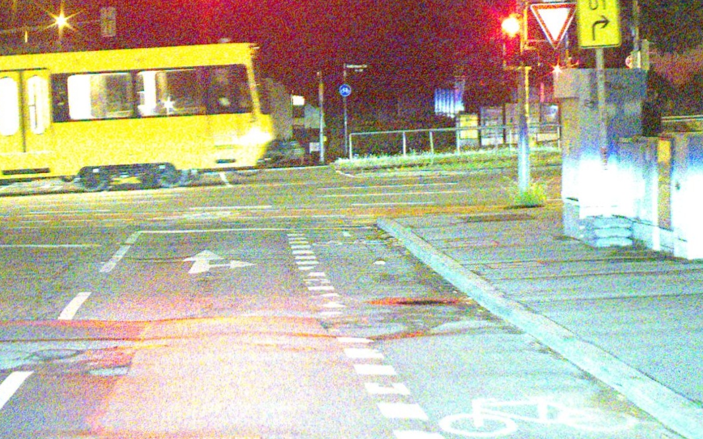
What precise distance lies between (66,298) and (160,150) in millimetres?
34949

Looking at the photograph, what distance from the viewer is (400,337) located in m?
16.5

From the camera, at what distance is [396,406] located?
40.7 ft

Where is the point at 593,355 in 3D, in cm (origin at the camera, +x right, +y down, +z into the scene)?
(150, 84, 1407)

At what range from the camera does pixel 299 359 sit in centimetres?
1475

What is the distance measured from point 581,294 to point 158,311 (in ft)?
11.4

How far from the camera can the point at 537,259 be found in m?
22.6

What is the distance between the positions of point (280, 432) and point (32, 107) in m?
44.6

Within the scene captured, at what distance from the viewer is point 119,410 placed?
1227 centimetres

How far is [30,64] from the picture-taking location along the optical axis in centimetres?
5513

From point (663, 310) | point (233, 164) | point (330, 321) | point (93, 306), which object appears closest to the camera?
point (663, 310)

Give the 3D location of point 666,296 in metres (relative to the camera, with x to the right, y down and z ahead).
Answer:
(2.46, 0.59, 17.72)

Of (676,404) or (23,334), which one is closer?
(676,404)

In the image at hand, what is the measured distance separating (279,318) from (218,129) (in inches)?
1463

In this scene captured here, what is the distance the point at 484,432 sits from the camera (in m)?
11.5

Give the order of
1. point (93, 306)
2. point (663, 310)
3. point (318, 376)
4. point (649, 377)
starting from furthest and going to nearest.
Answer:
1. point (93, 306)
2. point (663, 310)
3. point (318, 376)
4. point (649, 377)

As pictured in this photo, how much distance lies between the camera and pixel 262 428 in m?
11.5

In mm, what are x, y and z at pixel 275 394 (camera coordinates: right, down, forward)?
(-433, 989, 12928)

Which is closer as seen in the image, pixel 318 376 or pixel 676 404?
pixel 676 404

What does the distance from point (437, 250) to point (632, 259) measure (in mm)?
4226

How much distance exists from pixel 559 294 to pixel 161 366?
4.58 metres

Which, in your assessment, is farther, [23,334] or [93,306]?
[93,306]

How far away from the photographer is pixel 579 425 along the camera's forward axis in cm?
1162
